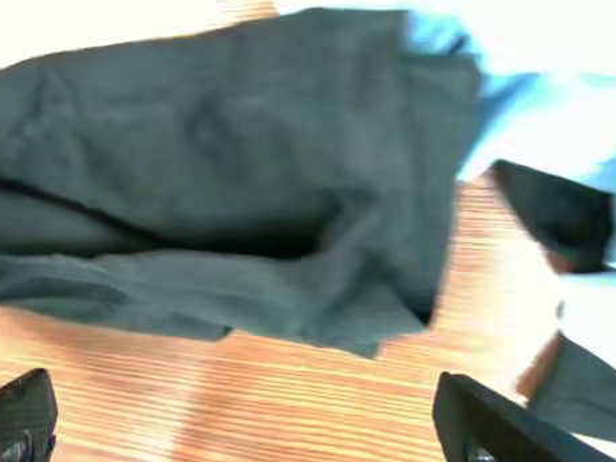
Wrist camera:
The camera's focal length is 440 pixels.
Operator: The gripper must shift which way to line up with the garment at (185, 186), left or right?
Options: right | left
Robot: left
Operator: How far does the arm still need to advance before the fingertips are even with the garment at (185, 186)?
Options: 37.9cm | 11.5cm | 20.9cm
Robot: 11.5cm
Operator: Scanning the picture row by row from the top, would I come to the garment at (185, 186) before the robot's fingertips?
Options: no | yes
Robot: yes
